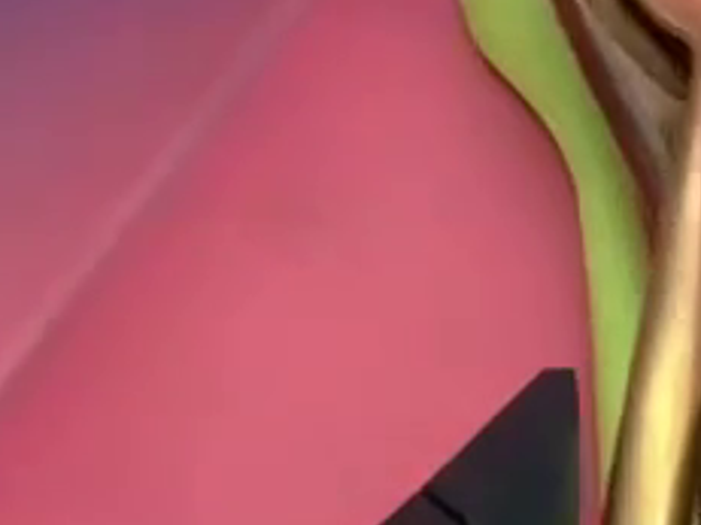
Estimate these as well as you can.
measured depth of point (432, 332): 5.9 inches
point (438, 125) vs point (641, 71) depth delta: 1.4 inches
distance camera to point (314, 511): 5.5 inches
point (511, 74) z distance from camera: 6.3 inches
